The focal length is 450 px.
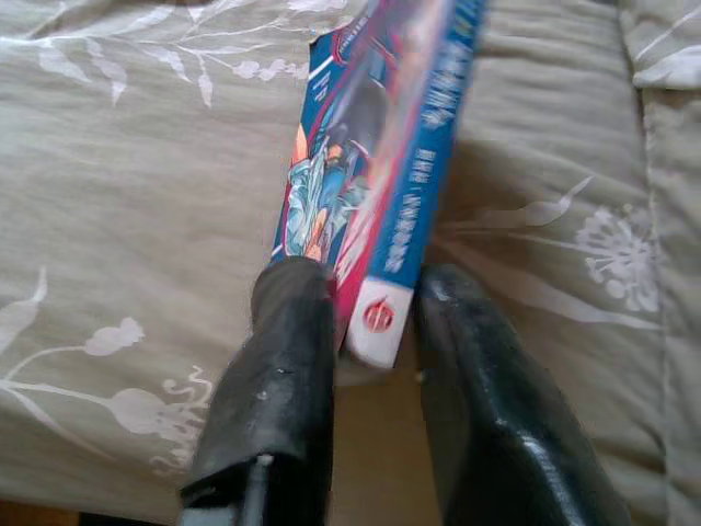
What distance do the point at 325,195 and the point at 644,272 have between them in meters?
0.180

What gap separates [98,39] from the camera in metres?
0.299

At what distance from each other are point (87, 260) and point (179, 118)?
0.102 meters

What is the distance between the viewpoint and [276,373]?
0.198 feet

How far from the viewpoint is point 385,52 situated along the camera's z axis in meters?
0.145

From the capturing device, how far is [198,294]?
9.33 inches

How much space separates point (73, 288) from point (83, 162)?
80mm

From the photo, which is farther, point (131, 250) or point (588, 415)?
point (131, 250)

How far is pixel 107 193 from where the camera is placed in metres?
0.261

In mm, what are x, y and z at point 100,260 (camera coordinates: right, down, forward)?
(-138, 1, 249)

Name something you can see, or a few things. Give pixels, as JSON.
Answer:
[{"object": "book", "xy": [383, 164]}]

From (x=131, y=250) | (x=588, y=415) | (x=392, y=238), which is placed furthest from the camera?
(x=131, y=250)

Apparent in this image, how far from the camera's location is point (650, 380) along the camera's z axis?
8.23 inches

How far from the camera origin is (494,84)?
0.892 feet

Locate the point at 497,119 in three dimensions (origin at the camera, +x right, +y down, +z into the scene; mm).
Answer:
(92, -83, 262)

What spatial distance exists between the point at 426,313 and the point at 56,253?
0.250m

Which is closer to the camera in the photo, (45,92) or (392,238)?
(392,238)

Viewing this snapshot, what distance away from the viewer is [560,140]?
0.254m
